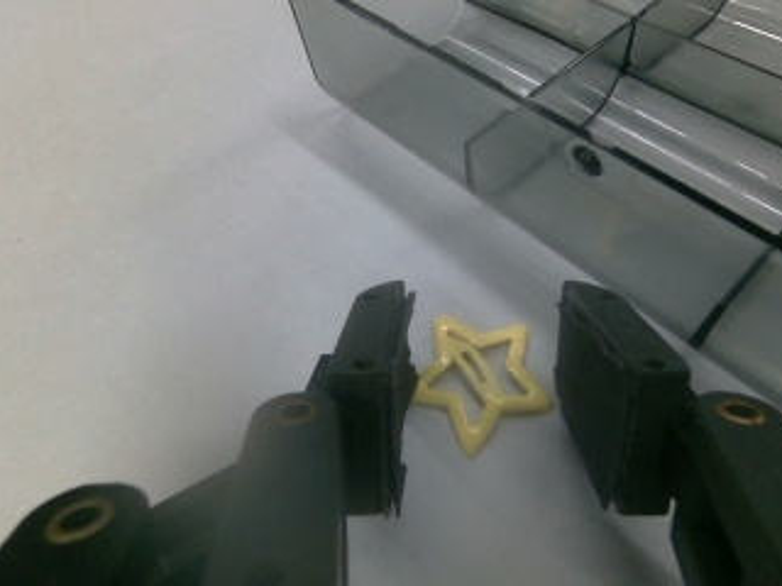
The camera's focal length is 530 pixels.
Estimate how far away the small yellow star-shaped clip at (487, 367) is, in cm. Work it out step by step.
Physical size ≈ 2.5 cm
Edge pixels: (427, 404), (527, 343)
Size in pixels = √((527 - 427)² + (404 - 343)²) = 117 px
Distance = focal length · physical size / size in pixels = 530 · 2.5 / 117 = 11.3 cm
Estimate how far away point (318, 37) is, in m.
0.130
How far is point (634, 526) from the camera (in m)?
0.094
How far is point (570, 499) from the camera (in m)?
0.098
